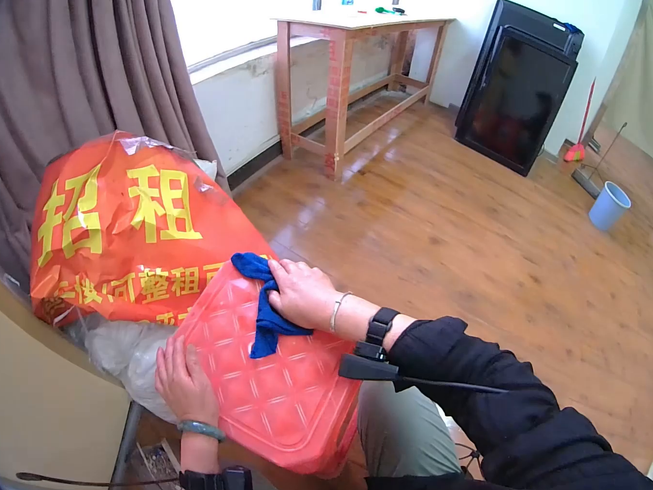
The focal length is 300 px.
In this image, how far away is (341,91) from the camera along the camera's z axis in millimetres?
971

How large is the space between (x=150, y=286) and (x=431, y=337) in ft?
1.78

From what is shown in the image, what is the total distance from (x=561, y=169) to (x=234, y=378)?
6.814 ft

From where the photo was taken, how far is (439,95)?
5.594ft

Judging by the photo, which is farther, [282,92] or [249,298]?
[282,92]

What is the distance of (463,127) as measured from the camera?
1.55 metres

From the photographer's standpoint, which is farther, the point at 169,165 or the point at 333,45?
the point at 333,45

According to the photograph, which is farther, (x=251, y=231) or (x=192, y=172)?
(x=251, y=231)

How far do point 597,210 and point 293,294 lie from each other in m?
1.62

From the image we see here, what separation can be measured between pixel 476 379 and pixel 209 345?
36.5 centimetres

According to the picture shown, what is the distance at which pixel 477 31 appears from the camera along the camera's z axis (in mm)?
1252

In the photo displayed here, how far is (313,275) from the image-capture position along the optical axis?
1.458ft

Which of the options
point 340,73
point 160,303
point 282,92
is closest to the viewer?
point 160,303

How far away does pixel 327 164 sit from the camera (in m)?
1.25

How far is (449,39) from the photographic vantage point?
1.39 meters

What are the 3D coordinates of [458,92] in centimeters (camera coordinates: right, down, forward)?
(83.2, -101.1, 161.8)

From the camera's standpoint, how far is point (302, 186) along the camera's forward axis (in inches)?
51.33

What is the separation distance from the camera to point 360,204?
4.091 feet

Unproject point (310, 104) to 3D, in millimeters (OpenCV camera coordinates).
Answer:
(-100, -684, 1343)

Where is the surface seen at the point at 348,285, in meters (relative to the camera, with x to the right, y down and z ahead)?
(0.074, 0.141, 1.022)

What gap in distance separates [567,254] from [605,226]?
42.0 centimetres

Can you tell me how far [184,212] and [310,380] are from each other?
443 millimetres

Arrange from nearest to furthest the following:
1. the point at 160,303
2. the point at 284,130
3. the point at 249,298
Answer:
the point at 249,298 < the point at 160,303 < the point at 284,130
